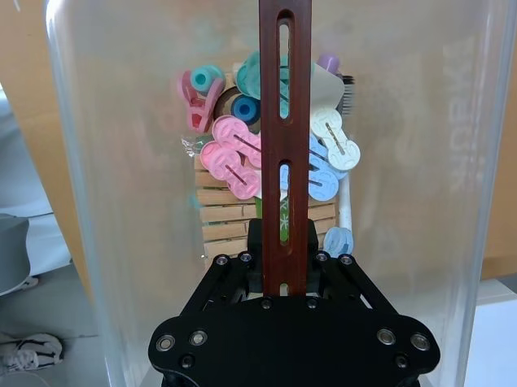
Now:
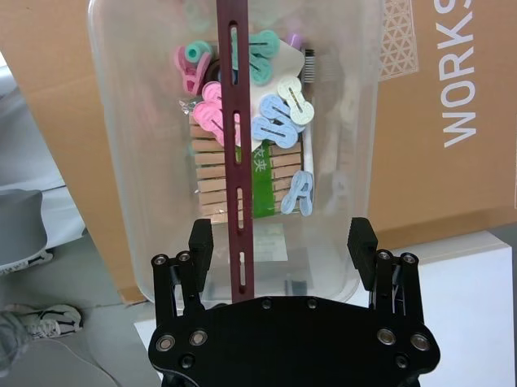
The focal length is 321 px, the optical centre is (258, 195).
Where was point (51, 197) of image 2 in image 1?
[39, 223]
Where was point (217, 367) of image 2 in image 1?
on the gripper
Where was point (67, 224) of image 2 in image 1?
[53, 252]
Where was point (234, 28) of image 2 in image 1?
moved
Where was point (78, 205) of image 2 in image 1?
[65, 236]
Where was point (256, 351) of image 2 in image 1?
on the gripper
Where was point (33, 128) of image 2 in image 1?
[26, 152]
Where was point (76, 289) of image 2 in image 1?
[59, 318]
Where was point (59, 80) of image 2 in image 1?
[55, 106]
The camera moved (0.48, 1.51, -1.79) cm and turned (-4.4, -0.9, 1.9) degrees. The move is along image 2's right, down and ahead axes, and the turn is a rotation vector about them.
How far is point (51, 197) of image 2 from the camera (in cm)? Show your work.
Same point in image 1: (39, 223)
Lens distortion: small
Without the rotation = (39, 223) rotated by (4.4, 0.9, -1.9) degrees = (48, 205)
Disparity in y = 205 - 197 = 8 px, too small to triangulate
Estimated depth ≈ 56.9 cm
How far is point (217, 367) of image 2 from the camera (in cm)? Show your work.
Same point in image 1: it moves with the camera, so can't triangulate
Estimated depth ≈ 10.0 cm
